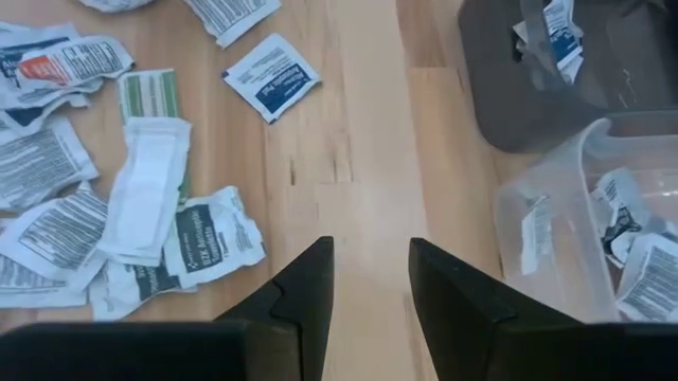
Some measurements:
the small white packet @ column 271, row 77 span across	48 mm.
